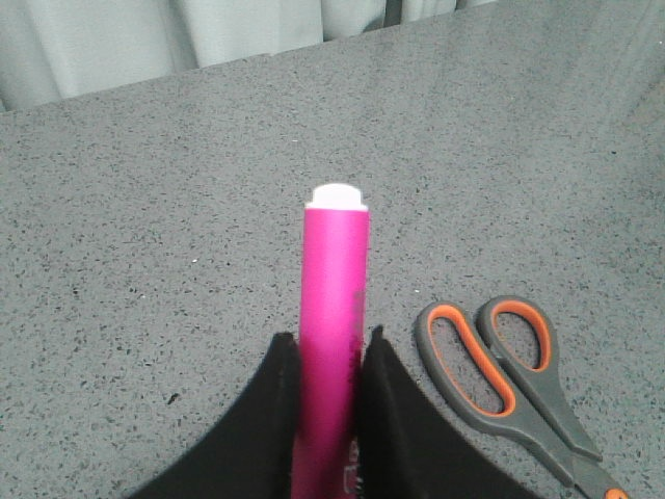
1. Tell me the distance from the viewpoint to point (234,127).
approximately 0.401 m
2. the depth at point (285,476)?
approximately 0.077 m
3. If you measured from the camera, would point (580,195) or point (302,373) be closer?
point (302,373)
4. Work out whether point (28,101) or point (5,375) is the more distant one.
point (28,101)
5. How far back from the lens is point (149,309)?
approximately 0.283 m
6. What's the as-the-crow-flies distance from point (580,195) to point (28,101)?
approximately 0.430 m
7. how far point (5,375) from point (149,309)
approximately 0.071 m
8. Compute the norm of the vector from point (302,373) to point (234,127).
approximately 0.321 m
